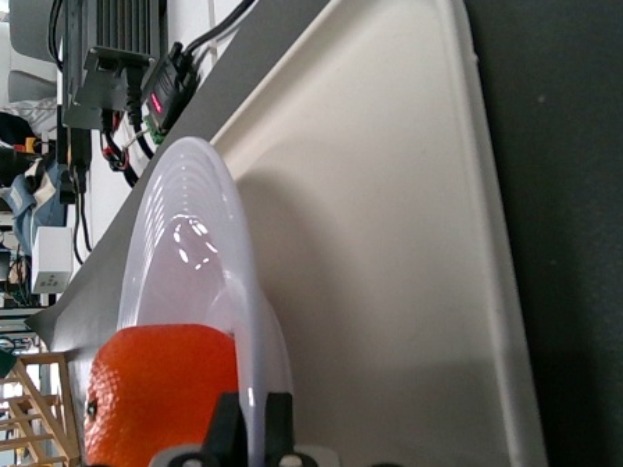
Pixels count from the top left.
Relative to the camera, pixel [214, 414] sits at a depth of 14 centimetres.
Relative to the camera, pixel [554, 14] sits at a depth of 12 centimetres.
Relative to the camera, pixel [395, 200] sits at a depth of 16 centimetres.
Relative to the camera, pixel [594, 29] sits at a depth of 11 centimetres.
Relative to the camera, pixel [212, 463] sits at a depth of 12 centimetres.
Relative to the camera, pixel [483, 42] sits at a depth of 14 centimetres.
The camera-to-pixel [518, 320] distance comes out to 12 centimetres.
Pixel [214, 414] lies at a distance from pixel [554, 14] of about 13 centimetres.
